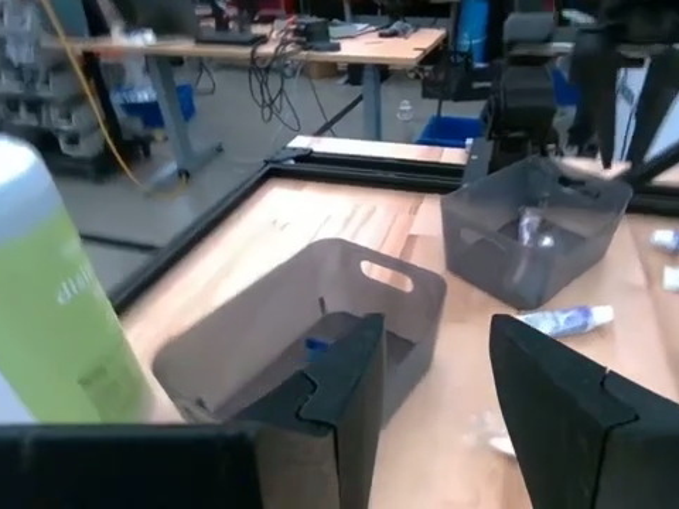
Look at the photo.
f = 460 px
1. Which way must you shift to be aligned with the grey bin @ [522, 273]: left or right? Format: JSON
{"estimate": "right"}
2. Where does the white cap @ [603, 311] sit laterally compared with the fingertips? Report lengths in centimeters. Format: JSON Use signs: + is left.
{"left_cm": -18.4}
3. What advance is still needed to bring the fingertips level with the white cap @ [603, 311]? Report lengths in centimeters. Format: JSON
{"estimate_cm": 29.5}
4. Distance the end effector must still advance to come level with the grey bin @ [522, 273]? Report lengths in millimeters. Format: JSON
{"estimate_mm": 315}
